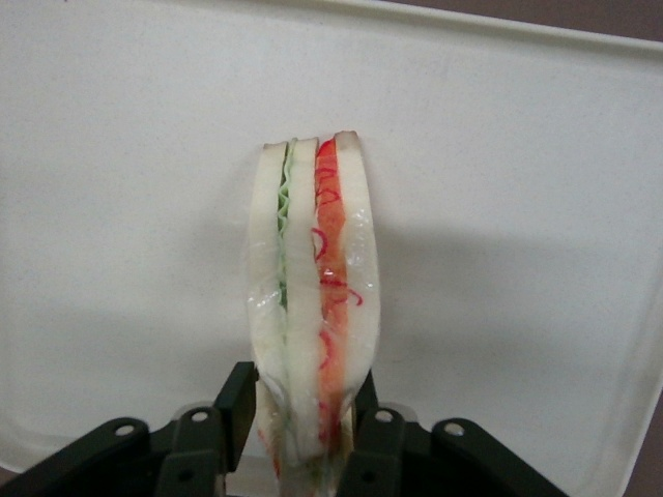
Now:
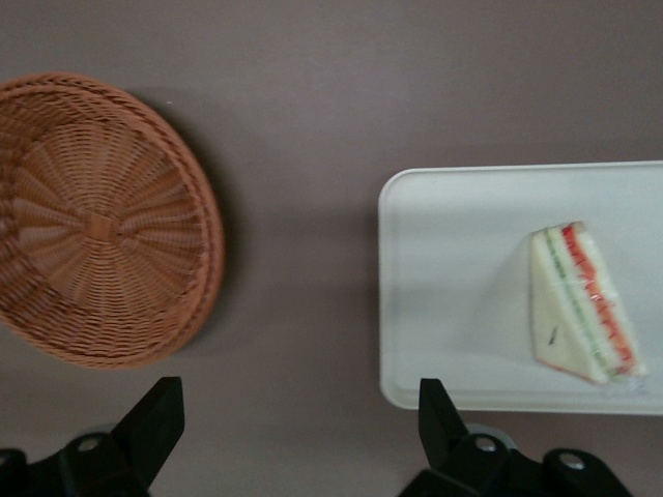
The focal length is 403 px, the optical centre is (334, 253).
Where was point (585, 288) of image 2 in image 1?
[318, 257]
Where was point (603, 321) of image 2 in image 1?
[322, 332]
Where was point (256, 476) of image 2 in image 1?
out of view
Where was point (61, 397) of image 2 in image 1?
out of view
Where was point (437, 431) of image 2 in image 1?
on the gripper
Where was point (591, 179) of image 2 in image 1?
[382, 51]
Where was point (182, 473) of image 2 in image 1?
out of view
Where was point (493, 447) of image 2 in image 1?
on the gripper
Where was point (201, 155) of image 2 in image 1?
out of view
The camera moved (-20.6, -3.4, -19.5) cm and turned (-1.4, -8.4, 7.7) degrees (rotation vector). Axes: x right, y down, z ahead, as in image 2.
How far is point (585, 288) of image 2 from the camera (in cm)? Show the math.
Same point in image 1: (318, 257)
Lens distortion: small
With the camera's turn undone = (318, 257) rotated by (1.4, 8.4, -7.7) degrees = (377, 245)
Shift in x = 377 - 585 = -208 px
Pixels from centre = 377 - 334 = 43 px
Depth = (focal length · move right - pixels from centre · move ahead) / shift = (403 · (-20.6) - 43 · (-19.5)) / (-208) = (-8301.8 - (-838.5)) / (-208) = -7463.3 / (-208) = 35.9 cm
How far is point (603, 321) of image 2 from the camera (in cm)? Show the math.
Same point in image 1: (322, 332)
Lens distortion: small
With the camera's turn undone = (322, 332) rotated by (1.4, 8.4, -7.7) degrees = (391, 319)
Shift in x = 391 - 603 = -212 px
Pixels from centre = 391 - 334 = 57 px
Depth = (focal length · move right - pixels from centre · move ahead) / shift = (403 · (-20.6) - 57 · (-19.5)) / (-212) = (-8301.8 - (-1111.5)) / (-212) = -7190.3 / (-212) = 33.9 cm
